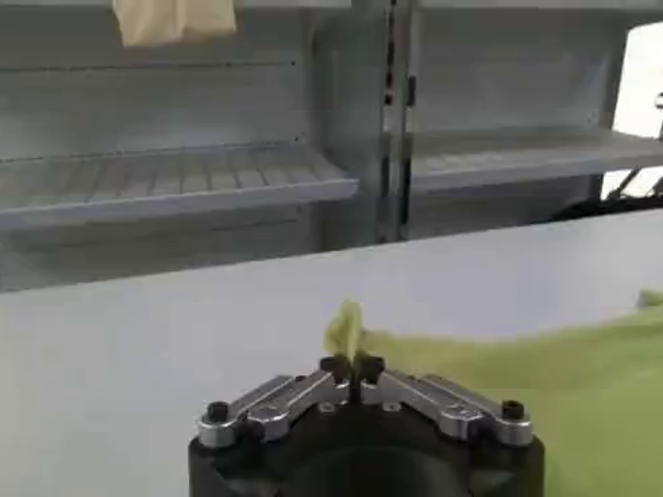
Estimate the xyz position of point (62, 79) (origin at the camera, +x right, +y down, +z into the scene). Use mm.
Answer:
(-633, -398, 1034)

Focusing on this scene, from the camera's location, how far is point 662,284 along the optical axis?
40.4 cm

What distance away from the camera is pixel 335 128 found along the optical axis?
105.4 centimetres

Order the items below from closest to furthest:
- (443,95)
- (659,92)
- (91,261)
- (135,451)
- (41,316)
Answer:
1. (135,451)
2. (41,316)
3. (91,261)
4. (443,95)
5. (659,92)

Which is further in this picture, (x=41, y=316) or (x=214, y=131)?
(x=214, y=131)

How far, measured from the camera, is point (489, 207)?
57.40 inches

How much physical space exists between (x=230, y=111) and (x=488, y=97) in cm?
76.3

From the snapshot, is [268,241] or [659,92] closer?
[268,241]

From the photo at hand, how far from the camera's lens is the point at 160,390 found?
27.8cm

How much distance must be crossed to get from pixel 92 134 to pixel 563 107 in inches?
54.55

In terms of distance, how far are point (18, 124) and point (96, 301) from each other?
0.927 m

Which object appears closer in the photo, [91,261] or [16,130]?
[16,130]

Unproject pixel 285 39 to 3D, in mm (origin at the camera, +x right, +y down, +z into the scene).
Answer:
(-118, -531, 1136)

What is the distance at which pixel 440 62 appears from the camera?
4.152 feet

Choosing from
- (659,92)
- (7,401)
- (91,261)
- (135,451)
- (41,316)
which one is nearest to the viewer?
(135,451)

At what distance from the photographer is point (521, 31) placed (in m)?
1.296

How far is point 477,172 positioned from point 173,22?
679mm

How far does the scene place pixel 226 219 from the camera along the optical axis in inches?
48.36

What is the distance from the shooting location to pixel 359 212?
97.4 centimetres

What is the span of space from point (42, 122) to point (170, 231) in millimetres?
394

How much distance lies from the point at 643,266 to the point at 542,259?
0.306 ft

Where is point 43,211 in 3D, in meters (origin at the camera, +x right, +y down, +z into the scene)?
(-0.514, -0.066, 0.782)

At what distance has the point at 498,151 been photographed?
115.7cm
